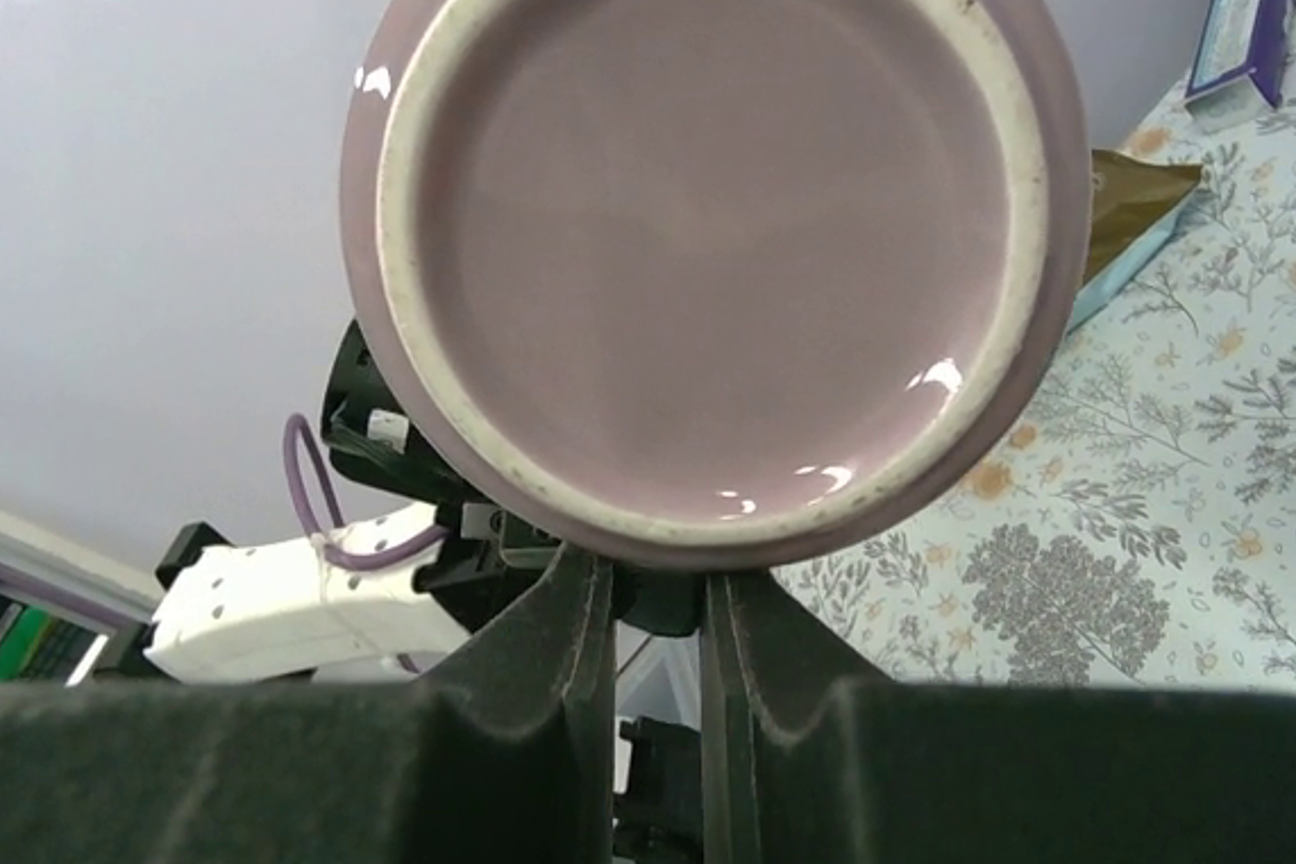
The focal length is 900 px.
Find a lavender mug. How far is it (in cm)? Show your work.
Location: (716, 150)
Endpoints: (341, 213), (1088, 213)
Size in pixels = 1088 - 341 = 747 px
Actual size: about 7.8 cm
Depth = focal length * actual size / size in pixels = 900 * 7.8 / 747 = 9.4 cm
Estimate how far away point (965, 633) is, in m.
0.586
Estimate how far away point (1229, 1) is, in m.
0.656
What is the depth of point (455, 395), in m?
0.097
